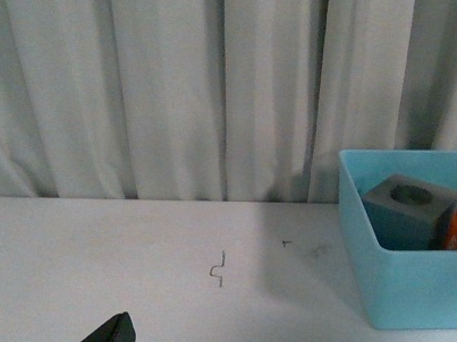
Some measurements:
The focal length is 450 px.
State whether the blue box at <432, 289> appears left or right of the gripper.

It's right for the blue box at <432, 289>.

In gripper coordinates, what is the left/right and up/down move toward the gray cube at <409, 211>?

Aligning the claw with the gray cube at <409, 211> in the gripper's frame takes 5.8 in right and 6.6 in down.

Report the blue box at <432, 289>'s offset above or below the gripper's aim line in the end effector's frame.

For the arm to point straight at the blue box at <432, 289>, its up/down shift in the gripper's frame is 7.8 in down.

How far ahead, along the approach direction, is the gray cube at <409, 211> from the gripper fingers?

About 14.0 in, forward only.

